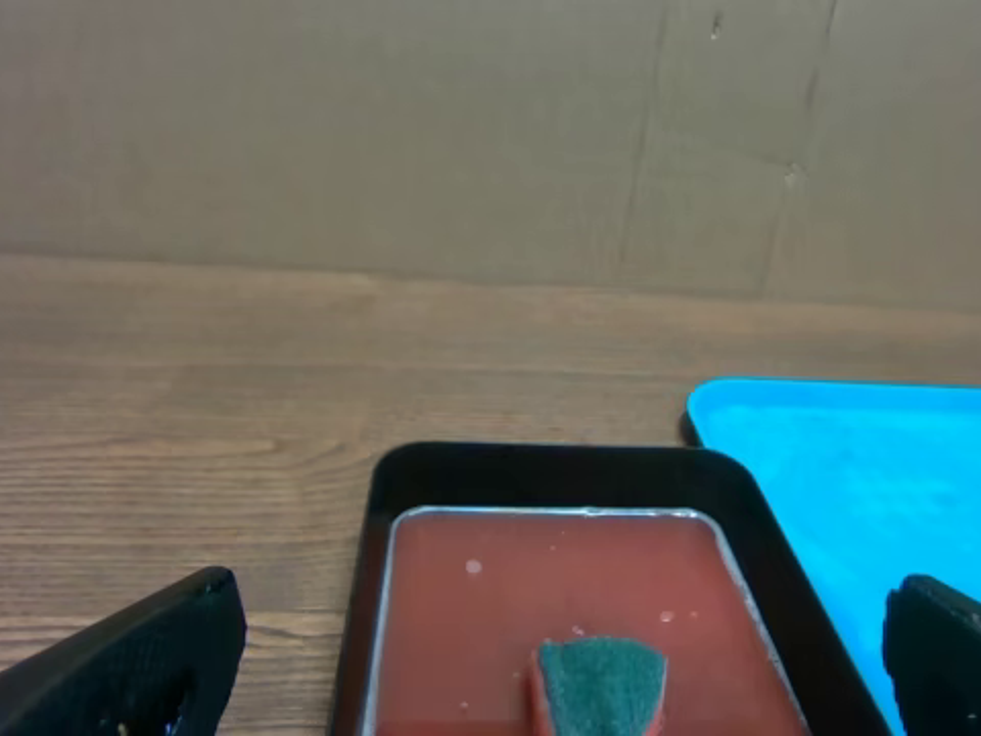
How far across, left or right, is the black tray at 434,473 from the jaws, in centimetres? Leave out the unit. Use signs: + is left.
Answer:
6.6
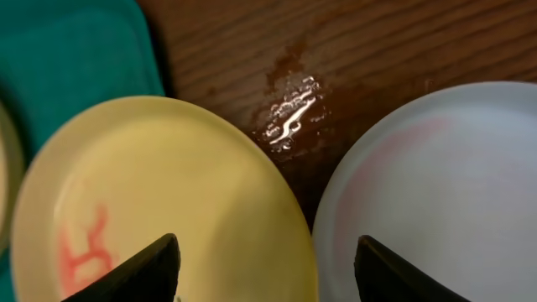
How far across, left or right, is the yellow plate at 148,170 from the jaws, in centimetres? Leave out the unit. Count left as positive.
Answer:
7.6
